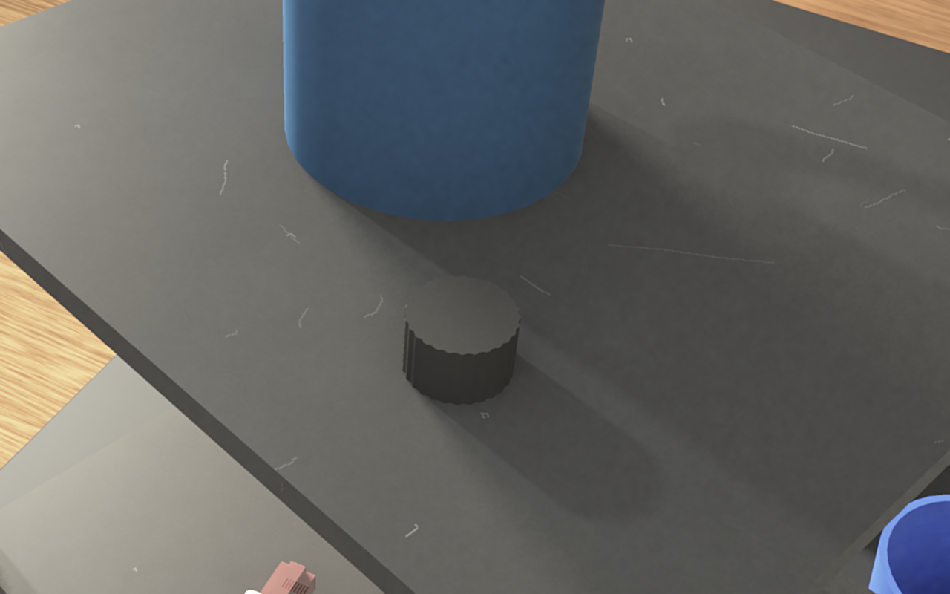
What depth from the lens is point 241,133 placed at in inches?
13.32

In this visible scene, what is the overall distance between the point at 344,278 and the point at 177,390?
44 millimetres

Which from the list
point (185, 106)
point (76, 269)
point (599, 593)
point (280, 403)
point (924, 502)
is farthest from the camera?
point (924, 502)

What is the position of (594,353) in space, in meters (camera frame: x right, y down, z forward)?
(0.024, 0.011, 0.292)

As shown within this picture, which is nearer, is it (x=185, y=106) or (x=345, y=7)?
(x=345, y=7)

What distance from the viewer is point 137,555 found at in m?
0.449

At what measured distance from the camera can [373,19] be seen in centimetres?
28.9

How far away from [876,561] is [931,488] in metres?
0.180

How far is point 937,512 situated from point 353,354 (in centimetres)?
37.1

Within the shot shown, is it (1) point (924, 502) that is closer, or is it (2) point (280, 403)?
(2) point (280, 403)

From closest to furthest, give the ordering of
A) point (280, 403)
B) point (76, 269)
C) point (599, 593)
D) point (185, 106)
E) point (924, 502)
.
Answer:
point (599, 593) → point (280, 403) → point (76, 269) → point (185, 106) → point (924, 502)

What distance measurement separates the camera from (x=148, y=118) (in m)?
0.340

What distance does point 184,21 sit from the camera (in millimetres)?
372

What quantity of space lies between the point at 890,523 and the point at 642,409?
1.060 ft

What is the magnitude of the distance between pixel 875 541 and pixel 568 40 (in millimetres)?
467

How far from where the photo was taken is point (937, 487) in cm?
73.0

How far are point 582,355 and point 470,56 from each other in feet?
0.210

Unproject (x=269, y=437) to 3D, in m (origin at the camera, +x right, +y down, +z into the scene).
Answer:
(-0.038, 0.026, 0.269)

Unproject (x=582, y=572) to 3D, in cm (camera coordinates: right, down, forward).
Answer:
(1.9, 4.7, 25.1)

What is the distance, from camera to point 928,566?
60.2 cm

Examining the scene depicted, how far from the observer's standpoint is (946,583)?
606 mm

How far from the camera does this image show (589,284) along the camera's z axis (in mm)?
308

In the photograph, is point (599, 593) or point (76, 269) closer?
point (599, 593)
